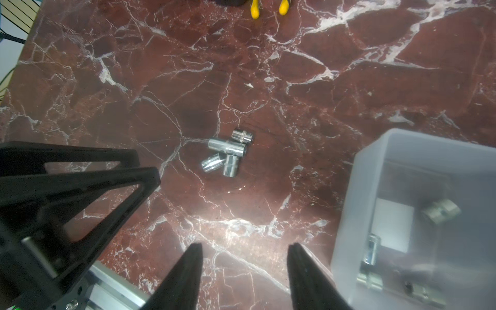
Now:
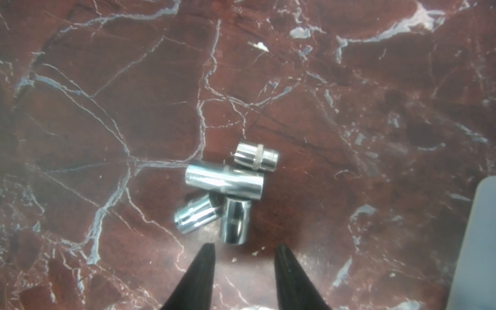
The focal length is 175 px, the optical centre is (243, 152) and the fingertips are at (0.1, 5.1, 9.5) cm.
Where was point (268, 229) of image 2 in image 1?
[247, 176]
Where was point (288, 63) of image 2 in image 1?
[262, 93]
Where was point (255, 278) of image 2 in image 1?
[239, 203]
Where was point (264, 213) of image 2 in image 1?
[246, 167]
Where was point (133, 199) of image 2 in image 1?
[181, 158]
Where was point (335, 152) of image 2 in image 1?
[283, 137]
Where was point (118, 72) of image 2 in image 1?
[181, 95]
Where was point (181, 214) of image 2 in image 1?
[204, 162]
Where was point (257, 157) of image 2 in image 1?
[242, 136]
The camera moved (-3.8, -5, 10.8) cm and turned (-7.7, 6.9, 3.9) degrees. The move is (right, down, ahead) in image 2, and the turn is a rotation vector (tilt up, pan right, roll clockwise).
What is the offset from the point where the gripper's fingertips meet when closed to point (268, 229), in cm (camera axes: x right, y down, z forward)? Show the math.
In image 1: (247, 176)
Lens distortion: small
With the camera's turn undone = (247, 176) rotated by (7.7, -6.9, -3.9) degrees = (227, 153)
Shift in y = 153 - 229 = -76 px
Pixels from centre = 153 - 152 = 1 px
Depth = (focal length · move down - pixels from centre · move ahead) / shift = (175 · (-5) - 1 · 10.8) / (-76) = (-875 - 10.8) / (-76) = -885.8 / (-76) = 11.7 cm
Right of the camera ≈ 1.7 cm
Down from the camera ≈ 4.8 cm
Offset = (right, down, depth) - fingertips = (1.7, 4.8, 11.7) - (0.1, 5.1, 9.5) = (1.6, -0.3, 2.2) cm
If I closed now, would that point be between the fingertips? no
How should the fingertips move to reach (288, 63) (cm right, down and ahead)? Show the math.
In image 1: (262, 93)
Lens distortion: small
With the camera's turn undone = (262, 93) rotated by (7.7, -6.9, -3.9) degrees = (236, 65)
Shift in x = 236 - 288 = -52 px
Pixels from centre = 236 - 243 = -7 px
Depth = (focal length · move right - pixels from centre · move ahead) / shift = (175 · (-3.8) - (-7) · 10.8) / (-52) = (-665 - (-75.6)) / (-52) = -589.4 / (-52) = 11.3 cm
Right of the camera ≈ 2.9 cm
Down from the camera ≈ -5.3 cm
Offset = (right, down, depth) - fingertips = (2.9, -5.3, 11.3) - (0.1, 5.1, 9.5) = (2.8, -10.4, 1.8) cm
If I closed now, would that point be between the fingertips? no
